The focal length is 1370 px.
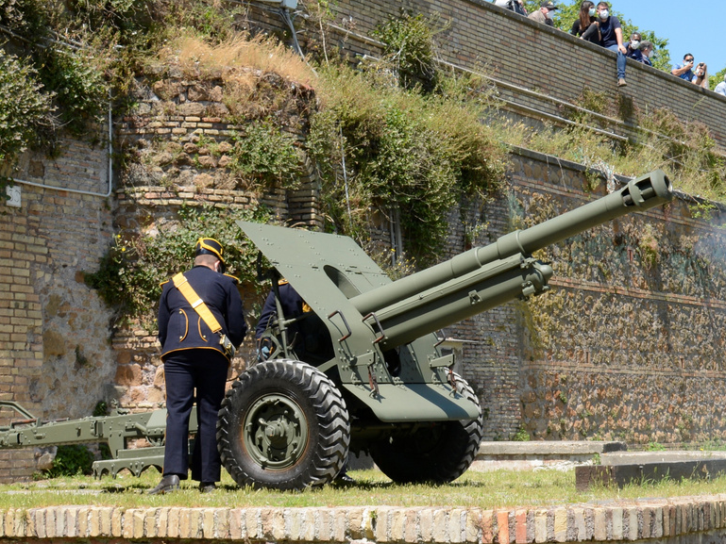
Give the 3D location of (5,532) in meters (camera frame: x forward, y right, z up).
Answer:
(7.06, -1.76, -1.29)

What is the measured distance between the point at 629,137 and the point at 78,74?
40.3ft

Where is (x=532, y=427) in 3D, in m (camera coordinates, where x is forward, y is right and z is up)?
(17.41, 2.16, -1.97)

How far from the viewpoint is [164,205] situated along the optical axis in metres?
13.0

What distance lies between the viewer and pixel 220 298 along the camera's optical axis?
885 centimetres

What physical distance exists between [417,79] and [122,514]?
11.7 m

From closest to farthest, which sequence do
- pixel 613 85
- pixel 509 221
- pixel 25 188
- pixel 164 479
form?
pixel 164 479, pixel 25 188, pixel 509 221, pixel 613 85

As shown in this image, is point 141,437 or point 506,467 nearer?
point 141,437

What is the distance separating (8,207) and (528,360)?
771cm

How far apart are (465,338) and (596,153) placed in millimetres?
5288

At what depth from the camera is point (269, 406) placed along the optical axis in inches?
339

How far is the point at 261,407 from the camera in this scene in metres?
8.63

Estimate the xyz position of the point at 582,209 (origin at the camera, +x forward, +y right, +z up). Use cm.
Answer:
(859, 138, 39)

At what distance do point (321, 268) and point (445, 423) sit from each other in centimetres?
142

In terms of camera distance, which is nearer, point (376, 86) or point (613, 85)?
point (376, 86)

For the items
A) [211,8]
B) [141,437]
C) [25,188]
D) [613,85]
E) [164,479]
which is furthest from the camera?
[613,85]

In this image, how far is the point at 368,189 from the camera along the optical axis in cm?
1480

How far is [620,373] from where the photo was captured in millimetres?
19502

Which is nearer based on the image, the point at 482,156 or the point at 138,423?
the point at 138,423

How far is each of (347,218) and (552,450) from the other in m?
3.19

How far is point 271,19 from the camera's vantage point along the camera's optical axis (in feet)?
51.6

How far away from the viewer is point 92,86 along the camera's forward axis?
1275 cm

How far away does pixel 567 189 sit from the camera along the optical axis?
63.6 feet
